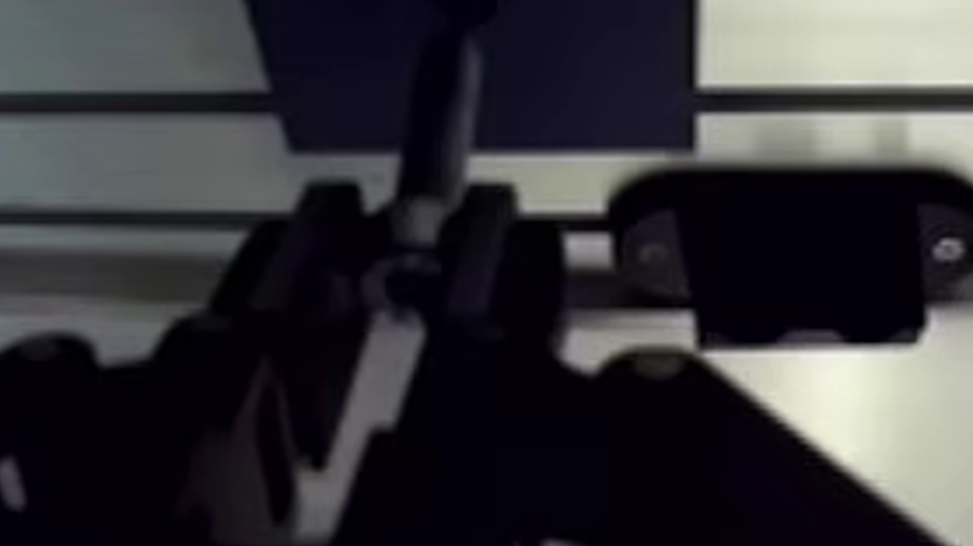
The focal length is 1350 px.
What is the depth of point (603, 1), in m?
0.212
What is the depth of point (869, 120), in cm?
34.0
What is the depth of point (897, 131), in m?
0.341
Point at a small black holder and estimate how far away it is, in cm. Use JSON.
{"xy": [803, 250], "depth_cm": 35.2}
